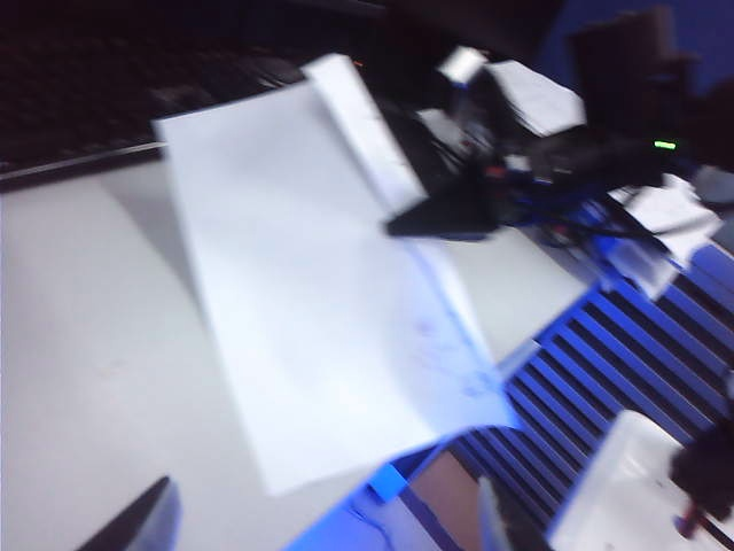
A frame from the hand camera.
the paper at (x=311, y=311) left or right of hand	left
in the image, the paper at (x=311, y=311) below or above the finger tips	above
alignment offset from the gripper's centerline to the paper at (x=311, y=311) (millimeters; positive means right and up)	-41, -126
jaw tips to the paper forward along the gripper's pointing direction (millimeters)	253
